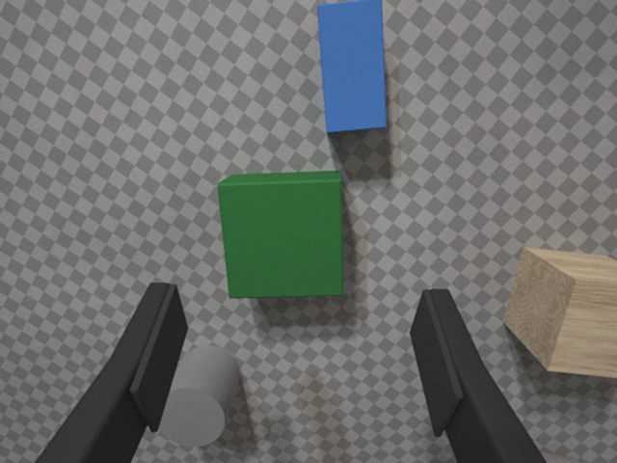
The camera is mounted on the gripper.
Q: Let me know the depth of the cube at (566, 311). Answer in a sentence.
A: Along the camera's viewing axis, the cube at (566, 311) is 17.2 centimeters out.
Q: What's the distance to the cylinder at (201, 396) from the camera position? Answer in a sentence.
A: Along the camera's viewing axis, the cylinder at (201, 396) is 19.9 centimeters out.
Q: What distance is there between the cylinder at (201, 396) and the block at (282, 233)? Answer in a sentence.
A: In the real scene, the cylinder at (201, 396) and the block at (282, 233) are separated by 9.7 centimeters, point to point.
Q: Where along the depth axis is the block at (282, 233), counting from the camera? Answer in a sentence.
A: The range from the camera to the block at (282, 233) is 17.8 centimeters.
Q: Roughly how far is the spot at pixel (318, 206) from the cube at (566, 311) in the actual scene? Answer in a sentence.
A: Measured point to point, the spot at pixel (318, 206) and the cube at (566, 311) are 12.0 centimeters apart.
